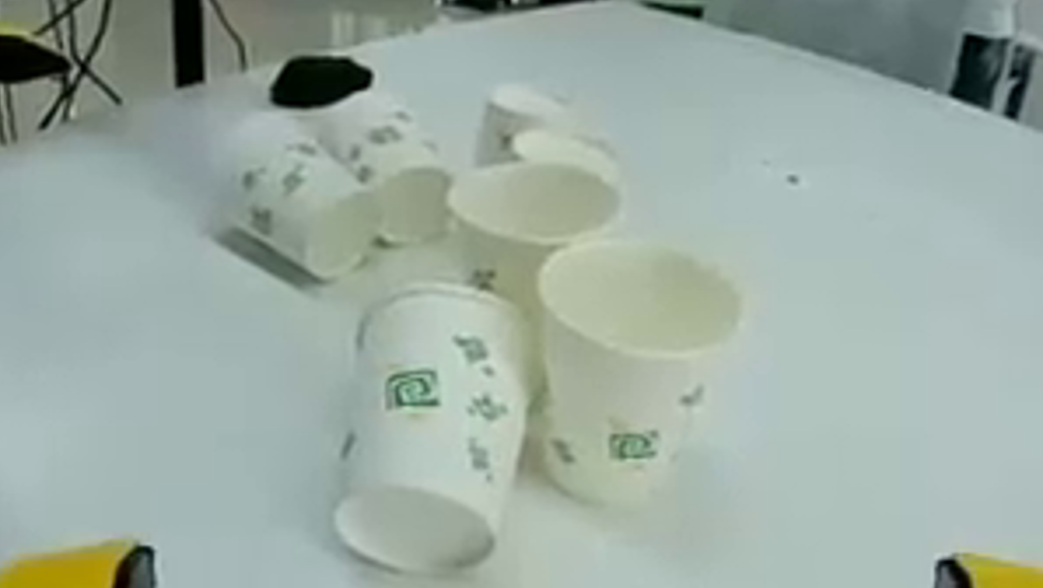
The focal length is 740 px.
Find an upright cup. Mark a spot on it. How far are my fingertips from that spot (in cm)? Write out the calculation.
Where the fingertips would meet: at (600, 506), depth ≈ 12.8 cm
Upright cup: at (631, 355), depth ≈ 22.8 cm
Forward = object depth − fingertip depth = 22.8 − 12.8 = 10.0 cm
Right of the fingertips ≈ 1.8 cm
Down from the fingertips ≈ -0.8 cm
Distance = √(forward² + right² + down²) = √(10.0² + 1.8² + (-0.8)²) = 10.2 cm
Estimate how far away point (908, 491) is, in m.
0.283
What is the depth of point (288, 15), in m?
3.984
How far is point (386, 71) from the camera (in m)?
0.740
